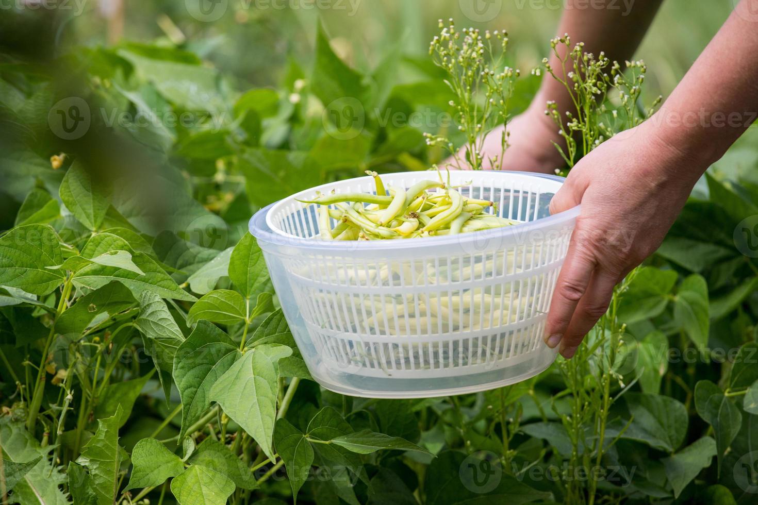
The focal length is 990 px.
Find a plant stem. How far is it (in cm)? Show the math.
Position in the image: (42, 363)
Edge pixels: (28, 430), (69, 275)
Size in the image = sqrt((69 - 28)^2 + (430 - 275)^2) = 160 px
Actual size ≈ 12.3 cm
Depth = focal length * actual size / size in the image = 990 * 12.3 / 160 = 76.1 cm
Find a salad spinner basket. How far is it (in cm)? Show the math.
Position in the image: (420, 290)
Edge pixels: (281, 304), (556, 277)
Size in the image = sqrt((556 - 281)^2 + (304 - 277)^2) = 276 px
Actual size ≈ 19.5 cm
Depth = focal length * actual size / size in the image = 990 * 19.5 / 276 = 69.9 cm
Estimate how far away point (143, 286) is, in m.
0.739
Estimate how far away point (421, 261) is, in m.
0.663
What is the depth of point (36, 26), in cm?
47.2
